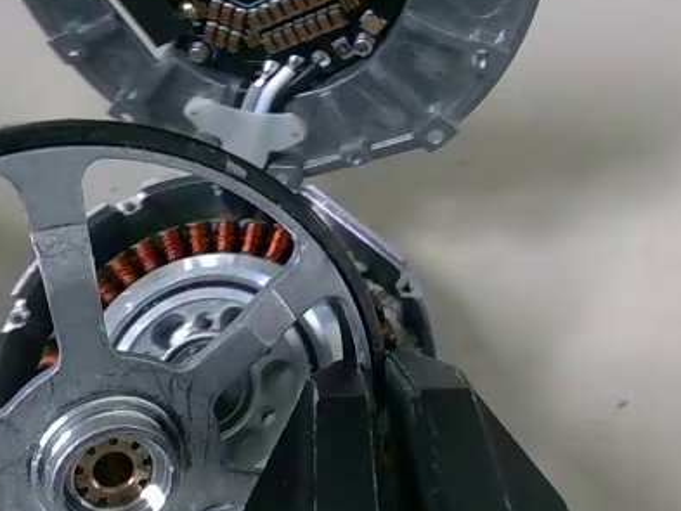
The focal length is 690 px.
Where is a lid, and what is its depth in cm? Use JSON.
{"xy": [363, 12], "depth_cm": 11.4}
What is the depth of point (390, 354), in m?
0.092
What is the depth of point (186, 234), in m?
0.125
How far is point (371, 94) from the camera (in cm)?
12.0
